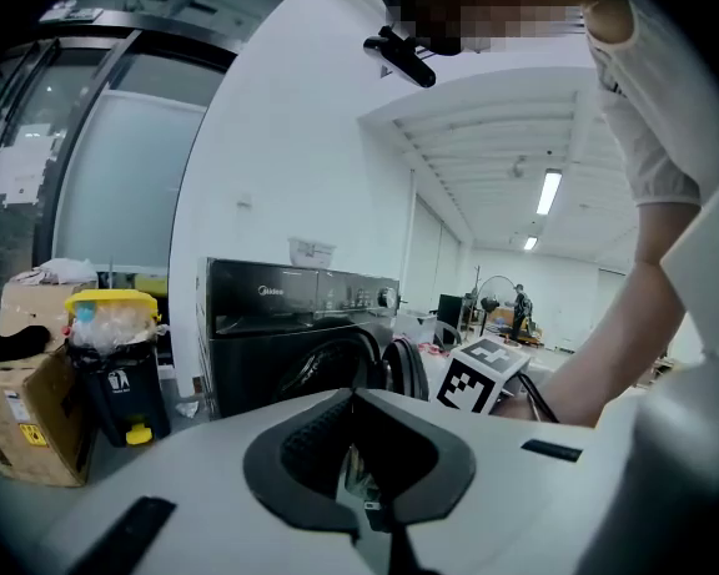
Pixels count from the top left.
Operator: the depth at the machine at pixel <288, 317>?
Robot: Relative to the camera, the machine at pixel <288, 317> sits at a depth of 34.7 cm.
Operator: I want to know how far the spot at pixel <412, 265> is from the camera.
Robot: The spot at pixel <412, 265> lies at roughly 295.9 cm from the camera.
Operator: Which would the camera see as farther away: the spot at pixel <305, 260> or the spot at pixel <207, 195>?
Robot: Comparing how far the spot at pixel <305, 260> and the spot at pixel <207, 195> are from the camera, the farther is the spot at pixel <207, 195>.
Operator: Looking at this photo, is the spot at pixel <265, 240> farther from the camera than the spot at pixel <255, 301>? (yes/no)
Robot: yes
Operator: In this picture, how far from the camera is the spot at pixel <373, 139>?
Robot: Measured from the camera, the spot at pixel <373, 139> is 170.6 cm away.
